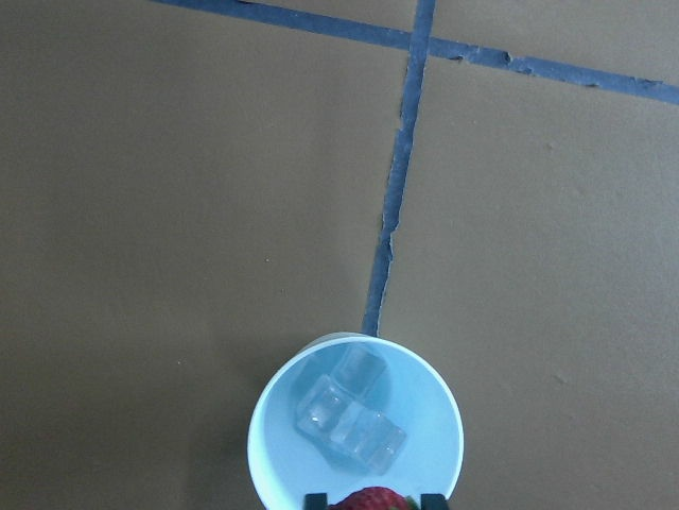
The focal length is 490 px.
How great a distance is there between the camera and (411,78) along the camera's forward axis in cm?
26.2

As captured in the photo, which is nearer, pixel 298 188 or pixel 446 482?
pixel 446 482

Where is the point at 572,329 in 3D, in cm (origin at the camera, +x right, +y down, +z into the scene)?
(12.6, 3.9, 26.8)

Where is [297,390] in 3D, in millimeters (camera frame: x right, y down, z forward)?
(-22, 67, 251)

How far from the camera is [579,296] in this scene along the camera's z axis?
0.27m

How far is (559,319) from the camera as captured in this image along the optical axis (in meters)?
0.27

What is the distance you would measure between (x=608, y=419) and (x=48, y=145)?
33.0 centimetres

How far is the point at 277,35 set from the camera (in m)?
0.26

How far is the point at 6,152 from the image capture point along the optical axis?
0.25 metres

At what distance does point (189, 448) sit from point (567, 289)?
0.712 feet

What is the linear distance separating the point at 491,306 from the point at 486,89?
0.12 m

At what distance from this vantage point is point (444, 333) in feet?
0.86

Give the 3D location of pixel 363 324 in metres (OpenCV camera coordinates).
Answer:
(0.012, 0.035, 0.261)

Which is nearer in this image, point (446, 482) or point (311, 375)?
point (446, 482)

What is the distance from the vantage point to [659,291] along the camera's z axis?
0.889 ft

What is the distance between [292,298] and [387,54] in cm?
13.8

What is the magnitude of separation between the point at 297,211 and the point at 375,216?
4.1 cm

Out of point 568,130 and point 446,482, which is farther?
point 568,130

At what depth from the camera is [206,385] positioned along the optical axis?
0.26 metres

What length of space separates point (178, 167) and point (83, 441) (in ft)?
0.49

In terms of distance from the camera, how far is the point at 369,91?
261mm
